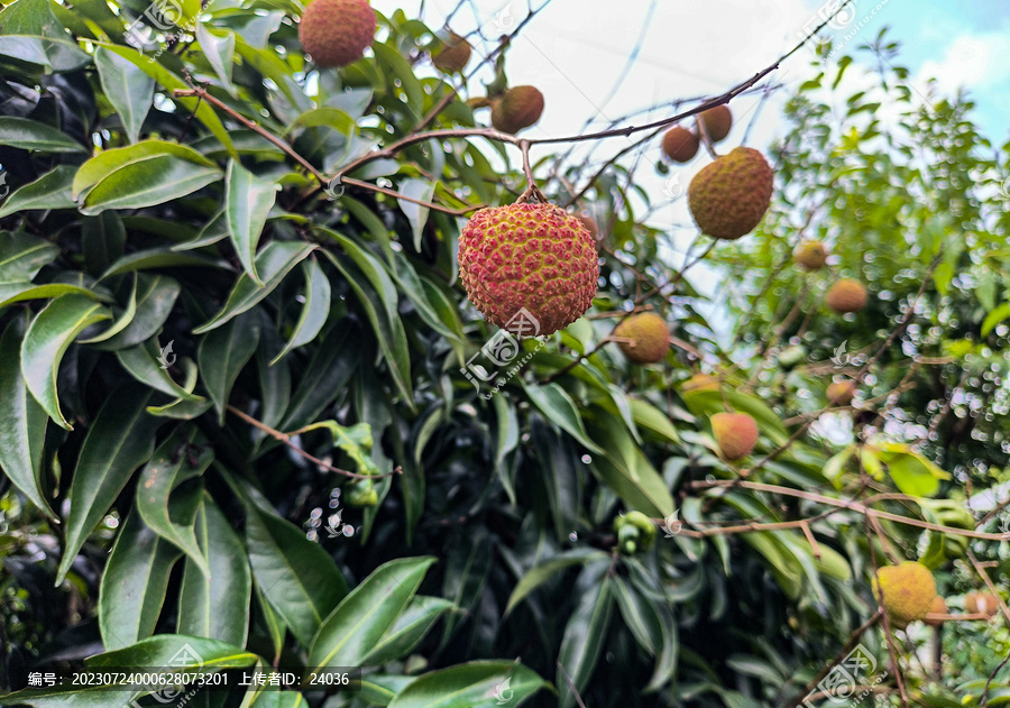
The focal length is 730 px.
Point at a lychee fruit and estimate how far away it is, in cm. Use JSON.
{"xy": [529, 267], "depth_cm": 19.7}
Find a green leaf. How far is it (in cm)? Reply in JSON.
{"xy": [108, 463], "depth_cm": 29.4}
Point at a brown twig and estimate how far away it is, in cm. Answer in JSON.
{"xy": [300, 450], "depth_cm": 28.6}
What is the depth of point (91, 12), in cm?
33.3
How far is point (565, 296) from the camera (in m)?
0.198
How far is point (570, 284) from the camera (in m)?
0.199
